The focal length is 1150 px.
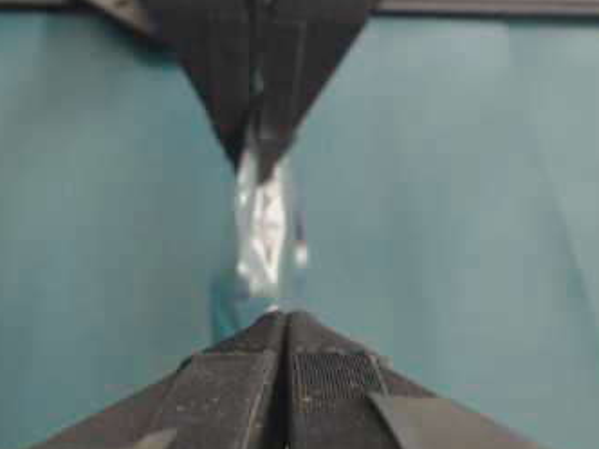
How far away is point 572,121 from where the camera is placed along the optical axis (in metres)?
0.69

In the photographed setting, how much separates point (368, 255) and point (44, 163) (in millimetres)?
186

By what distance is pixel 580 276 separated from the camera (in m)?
0.58

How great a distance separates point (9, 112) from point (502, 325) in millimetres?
307

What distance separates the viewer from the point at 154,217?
59.8 centimetres

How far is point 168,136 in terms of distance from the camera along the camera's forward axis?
0.65 m

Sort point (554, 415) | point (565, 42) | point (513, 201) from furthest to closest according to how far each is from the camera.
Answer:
point (565, 42)
point (513, 201)
point (554, 415)

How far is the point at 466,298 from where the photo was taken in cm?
56.3

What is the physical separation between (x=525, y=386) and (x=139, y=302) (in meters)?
0.19

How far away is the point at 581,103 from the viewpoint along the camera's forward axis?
0.70 m

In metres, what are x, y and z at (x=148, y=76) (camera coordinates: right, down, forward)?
(-0.090, -0.089, 0.696)

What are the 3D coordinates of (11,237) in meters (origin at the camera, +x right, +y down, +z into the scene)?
(-0.145, 0.006, 0.582)

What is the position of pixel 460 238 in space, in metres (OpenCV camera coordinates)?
(0.084, 0.007, 0.597)

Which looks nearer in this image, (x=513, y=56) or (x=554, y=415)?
(x=554, y=415)

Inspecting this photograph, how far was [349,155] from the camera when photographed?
0.65 meters

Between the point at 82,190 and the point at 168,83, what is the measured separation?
110 mm

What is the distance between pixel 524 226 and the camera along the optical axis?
607 mm

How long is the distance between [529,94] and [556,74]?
0.098ft

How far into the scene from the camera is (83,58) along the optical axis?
70.9 cm

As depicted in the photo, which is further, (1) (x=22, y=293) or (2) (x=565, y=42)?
(2) (x=565, y=42)

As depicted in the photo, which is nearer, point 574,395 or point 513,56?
point 574,395

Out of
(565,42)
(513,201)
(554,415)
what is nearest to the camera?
(554,415)

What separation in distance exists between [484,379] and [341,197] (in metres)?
0.14
